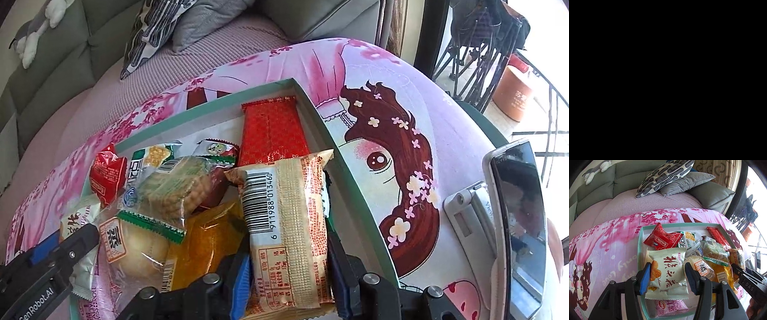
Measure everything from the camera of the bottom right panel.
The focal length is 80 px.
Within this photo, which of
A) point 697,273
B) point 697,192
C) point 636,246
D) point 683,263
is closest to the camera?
point 697,273

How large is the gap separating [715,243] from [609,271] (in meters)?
0.286

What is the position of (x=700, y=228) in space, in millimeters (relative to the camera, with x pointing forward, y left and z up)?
(248, -116, 56)

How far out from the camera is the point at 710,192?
34.5cm

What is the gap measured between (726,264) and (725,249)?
7.5cm

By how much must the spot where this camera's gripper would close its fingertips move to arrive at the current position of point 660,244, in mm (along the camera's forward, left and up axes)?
(37, 15, 36)

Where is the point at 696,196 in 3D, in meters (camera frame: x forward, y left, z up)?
(0.418, -0.199, 0.333)

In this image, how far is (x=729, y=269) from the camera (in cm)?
11.8

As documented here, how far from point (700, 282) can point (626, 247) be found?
0.667 ft

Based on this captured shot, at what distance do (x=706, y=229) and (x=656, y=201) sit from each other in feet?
0.938

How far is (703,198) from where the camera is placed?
381mm

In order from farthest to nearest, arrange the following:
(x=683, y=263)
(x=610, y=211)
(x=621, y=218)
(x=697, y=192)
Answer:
1. (x=697, y=192)
2. (x=610, y=211)
3. (x=621, y=218)
4. (x=683, y=263)

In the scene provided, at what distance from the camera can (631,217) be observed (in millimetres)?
273

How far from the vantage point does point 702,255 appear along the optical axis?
0.442ft

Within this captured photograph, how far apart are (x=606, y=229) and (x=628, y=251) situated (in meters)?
0.170

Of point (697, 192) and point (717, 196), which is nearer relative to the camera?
point (717, 196)

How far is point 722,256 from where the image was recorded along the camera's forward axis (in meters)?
0.128

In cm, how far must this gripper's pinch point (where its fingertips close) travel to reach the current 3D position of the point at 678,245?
6.2

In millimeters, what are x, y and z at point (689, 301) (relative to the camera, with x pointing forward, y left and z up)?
(126, -48, -124)

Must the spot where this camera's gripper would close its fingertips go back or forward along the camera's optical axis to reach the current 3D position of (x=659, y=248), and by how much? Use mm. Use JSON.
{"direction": "forward", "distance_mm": 38}

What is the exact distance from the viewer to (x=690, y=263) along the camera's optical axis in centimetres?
10.5

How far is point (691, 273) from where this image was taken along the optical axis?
3.35 inches

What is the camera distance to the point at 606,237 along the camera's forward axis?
0.703 ft

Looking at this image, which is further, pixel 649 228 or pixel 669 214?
pixel 669 214

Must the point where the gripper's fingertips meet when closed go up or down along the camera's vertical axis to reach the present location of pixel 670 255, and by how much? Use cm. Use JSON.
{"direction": "up", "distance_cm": 1.8}

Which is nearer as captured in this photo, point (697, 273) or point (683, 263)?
point (697, 273)
